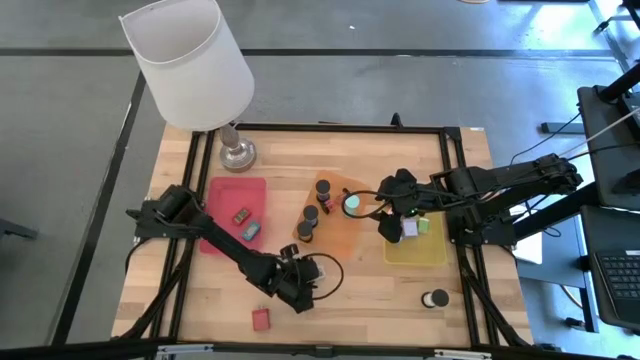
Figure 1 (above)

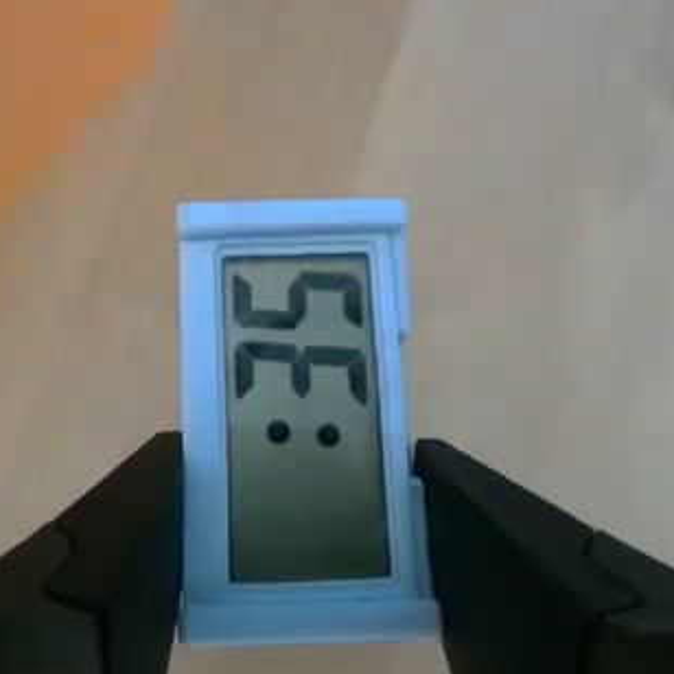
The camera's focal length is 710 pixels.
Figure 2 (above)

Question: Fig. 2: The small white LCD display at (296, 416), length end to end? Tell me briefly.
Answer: Measured end to end, the small white LCD display at (296, 416) is approximately 0.063 metres.

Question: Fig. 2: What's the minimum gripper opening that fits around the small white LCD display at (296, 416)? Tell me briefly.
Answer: The small white LCD display at (296, 416) measures 0.032 metres across.

